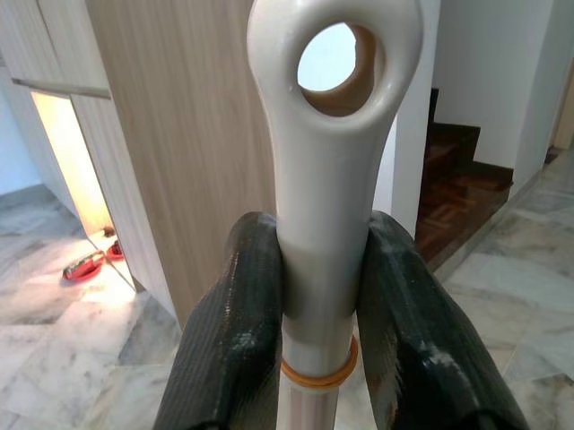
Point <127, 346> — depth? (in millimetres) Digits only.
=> 1149
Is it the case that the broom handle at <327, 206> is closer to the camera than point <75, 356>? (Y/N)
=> Y.
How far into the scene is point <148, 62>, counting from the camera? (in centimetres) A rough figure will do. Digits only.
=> 84
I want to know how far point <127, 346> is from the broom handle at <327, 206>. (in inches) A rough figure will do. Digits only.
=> 50
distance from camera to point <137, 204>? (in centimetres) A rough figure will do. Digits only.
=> 95
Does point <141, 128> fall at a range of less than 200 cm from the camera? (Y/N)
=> Y.
